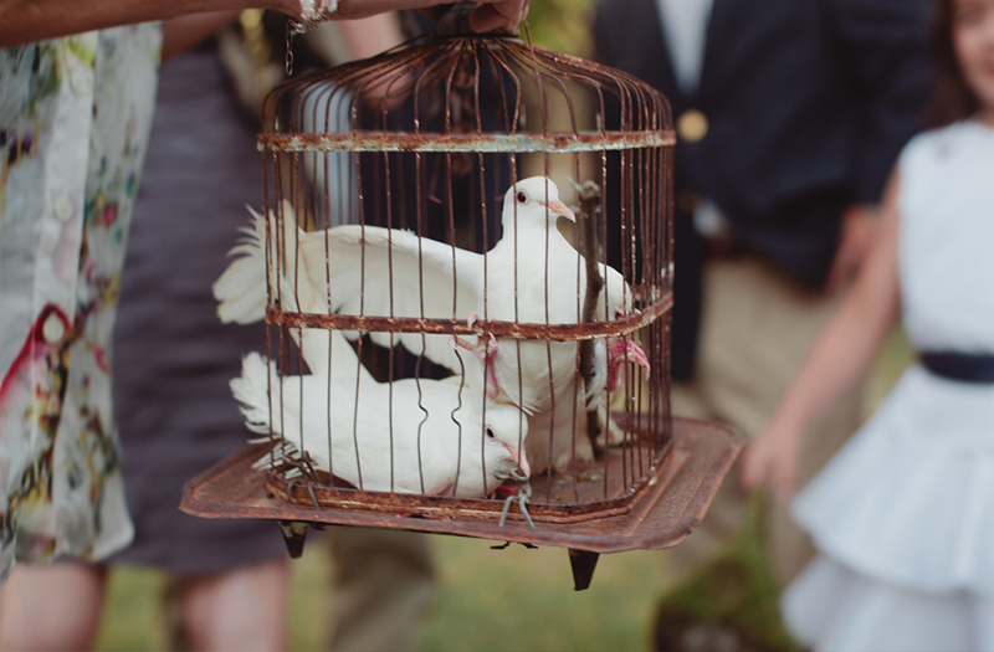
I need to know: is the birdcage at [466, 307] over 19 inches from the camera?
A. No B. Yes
B.

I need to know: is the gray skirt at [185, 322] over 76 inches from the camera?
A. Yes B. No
B.

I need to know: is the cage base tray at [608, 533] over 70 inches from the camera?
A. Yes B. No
B.

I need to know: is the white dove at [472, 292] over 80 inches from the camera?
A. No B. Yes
A.

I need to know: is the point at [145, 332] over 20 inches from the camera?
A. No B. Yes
B.

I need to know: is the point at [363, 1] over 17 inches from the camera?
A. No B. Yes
B.

